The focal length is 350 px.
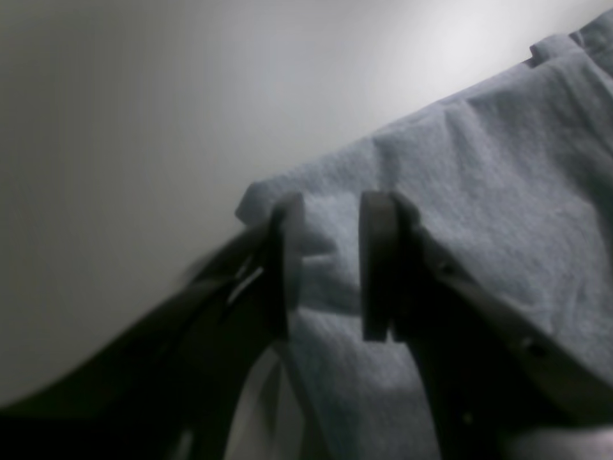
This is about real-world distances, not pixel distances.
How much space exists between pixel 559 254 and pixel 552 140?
73 millimetres

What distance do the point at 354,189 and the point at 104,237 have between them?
11.8cm

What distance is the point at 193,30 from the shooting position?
19.1 centimetres

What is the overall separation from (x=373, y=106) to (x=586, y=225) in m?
0.14

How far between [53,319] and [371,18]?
0.23 meters

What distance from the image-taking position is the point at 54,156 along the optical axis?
16.9 cm

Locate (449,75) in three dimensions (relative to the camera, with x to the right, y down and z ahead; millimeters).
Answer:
(88, -95, 206)

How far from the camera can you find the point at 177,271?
16.4 centimetres

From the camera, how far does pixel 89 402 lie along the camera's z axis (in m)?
0.05

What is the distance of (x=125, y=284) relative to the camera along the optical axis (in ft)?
0.53

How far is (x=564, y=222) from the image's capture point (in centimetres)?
18.8

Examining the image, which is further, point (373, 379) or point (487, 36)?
point (487, 36)

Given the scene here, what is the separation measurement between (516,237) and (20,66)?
262 mm

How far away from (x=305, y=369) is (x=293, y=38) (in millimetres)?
175

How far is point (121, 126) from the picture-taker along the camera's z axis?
17.6 centimetres

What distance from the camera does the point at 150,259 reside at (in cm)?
16.4

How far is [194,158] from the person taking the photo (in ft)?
0.58

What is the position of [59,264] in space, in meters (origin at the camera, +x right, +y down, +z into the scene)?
(-0.106, 0.015, 0.160)

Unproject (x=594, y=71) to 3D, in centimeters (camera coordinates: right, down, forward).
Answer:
(19.3, -10.7, 21.3)

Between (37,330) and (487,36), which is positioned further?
(487,36)
